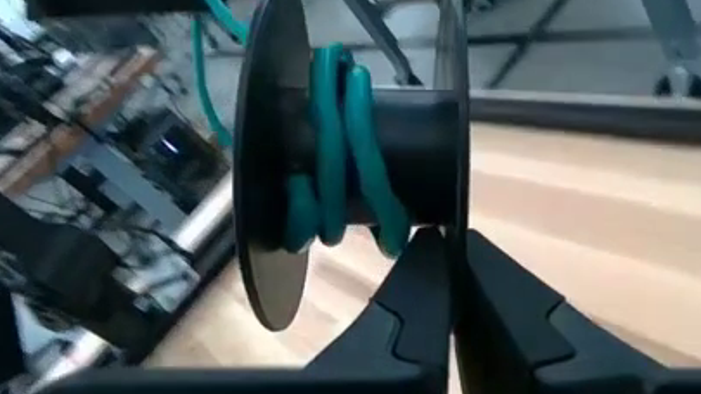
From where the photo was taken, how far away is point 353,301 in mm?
488

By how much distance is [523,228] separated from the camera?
0.421 metres

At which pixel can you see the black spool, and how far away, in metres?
[424, 133], 0.110 metres

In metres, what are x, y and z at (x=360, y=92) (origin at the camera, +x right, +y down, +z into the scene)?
(0.002, -0.021, 0.111)

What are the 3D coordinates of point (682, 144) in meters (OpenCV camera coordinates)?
(0.235, -0.037, 0.375)

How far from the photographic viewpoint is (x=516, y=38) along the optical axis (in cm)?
219.8

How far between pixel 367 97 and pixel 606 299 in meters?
0.288

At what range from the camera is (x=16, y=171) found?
1.861 metres

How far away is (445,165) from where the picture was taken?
0.358 feet

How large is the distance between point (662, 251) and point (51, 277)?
533 mm

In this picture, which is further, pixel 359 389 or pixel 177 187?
pixel 177 187

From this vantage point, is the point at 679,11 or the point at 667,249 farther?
the point at 679,11

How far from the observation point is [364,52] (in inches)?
123.25

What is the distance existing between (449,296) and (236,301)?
0.551 metres

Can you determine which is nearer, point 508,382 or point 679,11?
point 508,382

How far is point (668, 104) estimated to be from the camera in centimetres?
38.8

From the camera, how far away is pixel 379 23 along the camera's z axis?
7.211 feet
